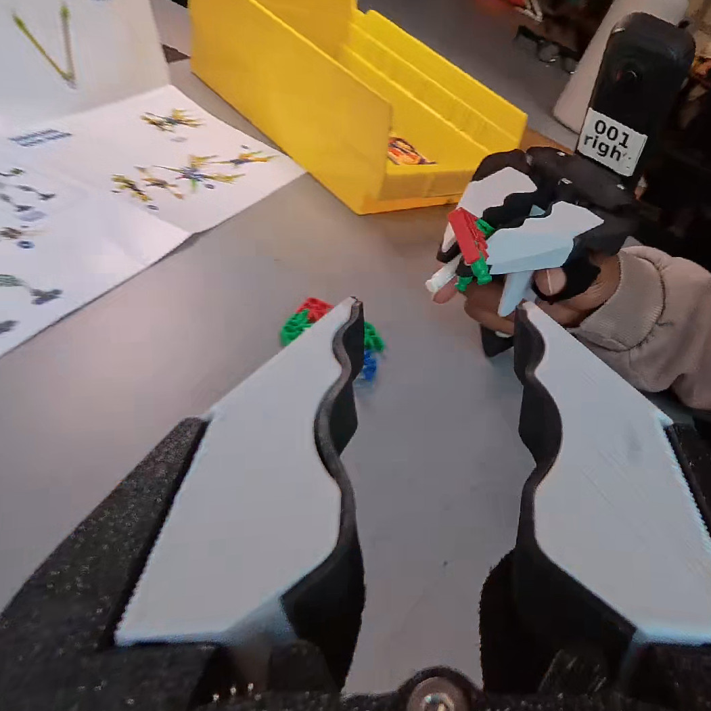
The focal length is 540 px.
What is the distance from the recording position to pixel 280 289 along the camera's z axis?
0.38 metres

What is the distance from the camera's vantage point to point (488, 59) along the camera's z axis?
0.98 metres

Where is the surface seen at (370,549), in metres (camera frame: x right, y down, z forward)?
(0.010, 0.089, 0.251)

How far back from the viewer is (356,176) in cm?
46.9

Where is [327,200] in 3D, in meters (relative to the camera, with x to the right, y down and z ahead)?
(-0.018, -0.137, 0.494)

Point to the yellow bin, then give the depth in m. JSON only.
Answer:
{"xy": [289, 82], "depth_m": 0.489}

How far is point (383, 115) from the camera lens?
0.42 meters

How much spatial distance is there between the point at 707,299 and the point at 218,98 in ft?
1.61

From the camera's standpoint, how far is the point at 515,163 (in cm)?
30.9

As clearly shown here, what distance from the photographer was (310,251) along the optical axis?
424 millimetres

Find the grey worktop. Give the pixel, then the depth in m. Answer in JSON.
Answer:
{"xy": [9, 490], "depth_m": 0.233}

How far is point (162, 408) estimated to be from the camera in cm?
28.0

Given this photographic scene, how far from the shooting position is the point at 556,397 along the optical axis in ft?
0.31

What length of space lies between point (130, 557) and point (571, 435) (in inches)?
2.64
